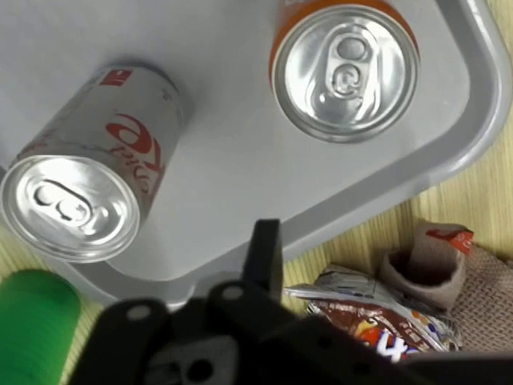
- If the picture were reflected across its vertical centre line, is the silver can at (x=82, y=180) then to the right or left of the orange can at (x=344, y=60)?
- Right.
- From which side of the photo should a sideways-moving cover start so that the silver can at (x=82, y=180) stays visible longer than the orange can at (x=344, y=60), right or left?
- Right.
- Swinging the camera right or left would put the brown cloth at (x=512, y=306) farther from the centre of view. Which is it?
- Left.
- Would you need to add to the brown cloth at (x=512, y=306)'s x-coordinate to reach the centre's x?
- No.
